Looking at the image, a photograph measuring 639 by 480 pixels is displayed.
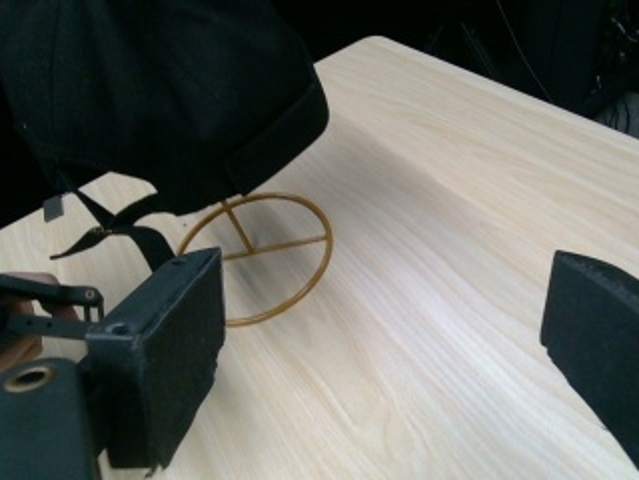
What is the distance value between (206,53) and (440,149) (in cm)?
29.4

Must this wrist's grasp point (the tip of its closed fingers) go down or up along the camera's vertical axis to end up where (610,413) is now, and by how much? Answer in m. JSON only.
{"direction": "down", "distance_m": 0.025}

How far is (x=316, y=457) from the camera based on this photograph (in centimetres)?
28.5

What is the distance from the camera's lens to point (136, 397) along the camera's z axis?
0.065 meters

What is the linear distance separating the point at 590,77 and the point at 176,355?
1484 millimetres

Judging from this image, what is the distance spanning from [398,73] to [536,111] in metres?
0.195

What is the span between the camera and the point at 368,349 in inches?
12.86

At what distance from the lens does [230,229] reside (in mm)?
451

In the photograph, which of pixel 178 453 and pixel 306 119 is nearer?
pixel 306 119

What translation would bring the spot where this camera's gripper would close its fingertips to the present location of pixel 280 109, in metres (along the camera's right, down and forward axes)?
(-0.036, -0.081, 0.138)

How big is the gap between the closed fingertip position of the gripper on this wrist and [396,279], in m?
0.257

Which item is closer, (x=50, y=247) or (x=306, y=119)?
(x=306, y=119)

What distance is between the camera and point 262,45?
241 millimetres

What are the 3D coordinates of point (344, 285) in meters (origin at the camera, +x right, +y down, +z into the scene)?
(0.022, 0.038, 0.371)

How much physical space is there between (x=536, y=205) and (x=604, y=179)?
6.9 cm

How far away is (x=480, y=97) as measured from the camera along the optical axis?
19.81 inches

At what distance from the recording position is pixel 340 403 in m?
0.305

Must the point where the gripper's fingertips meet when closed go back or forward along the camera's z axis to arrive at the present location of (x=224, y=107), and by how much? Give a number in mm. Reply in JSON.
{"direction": "forward", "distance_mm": 122}

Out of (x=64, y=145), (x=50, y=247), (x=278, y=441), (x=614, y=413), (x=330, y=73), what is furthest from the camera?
(x=330, y=73)

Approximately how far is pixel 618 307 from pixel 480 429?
0.231 metres

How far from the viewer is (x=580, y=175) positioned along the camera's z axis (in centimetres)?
38.8

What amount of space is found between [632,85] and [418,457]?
1.604 meters

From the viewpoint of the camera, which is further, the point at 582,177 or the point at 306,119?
the point at 582,177

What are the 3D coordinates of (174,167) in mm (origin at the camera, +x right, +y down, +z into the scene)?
(-79, -40, 241)

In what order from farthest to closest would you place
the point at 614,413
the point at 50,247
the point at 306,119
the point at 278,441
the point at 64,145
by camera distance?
the point at 50,247, the point at 278,441, the point at 306,119, the point at 64,145, the point at 614,413

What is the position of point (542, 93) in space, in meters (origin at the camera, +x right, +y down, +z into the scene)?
(0.709, -0.467, 1.341)

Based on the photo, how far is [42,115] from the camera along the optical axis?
0.227 m
